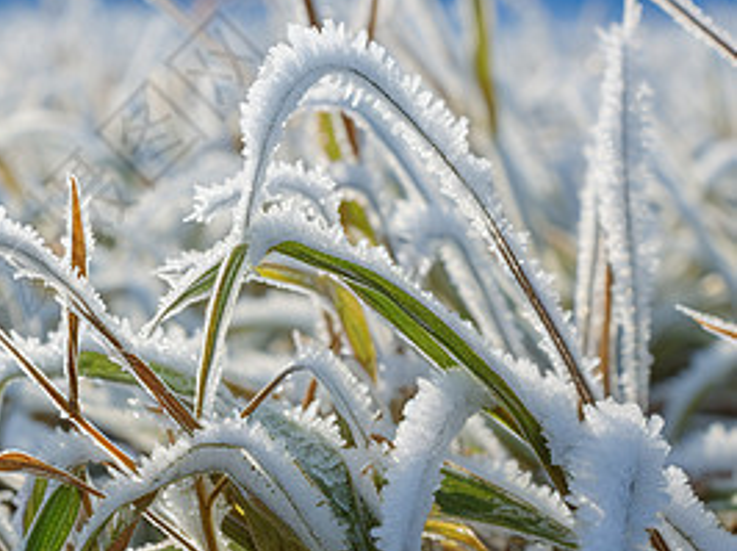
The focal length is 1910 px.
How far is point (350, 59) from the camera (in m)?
0.332
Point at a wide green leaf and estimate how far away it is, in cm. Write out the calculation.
Pixel: (217, 322)
Edge pixels: (198, 416), (236, 245)
Apparent size = √((236 - 198)² + (416 - 245)²) = 175 px
Real size ≈ 3.2 cm
Distance from the camera = focal length × real size / apparent size = 1910 × 3.2 / 175 = 34.9 cm
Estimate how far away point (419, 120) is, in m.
0.343
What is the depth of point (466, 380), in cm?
35.5
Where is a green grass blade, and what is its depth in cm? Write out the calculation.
Pixel: (425, 336)
Edge pixels: (283, 242), (561, 480)
Apparent size = √((561 - 283)² + (480 - 242)²) = 366 px
Real size ≈ 6.8 cm
Distance from the camera = focal length × real size / apparent size = 1910 × 6.8 / 366 = 35.5 cm
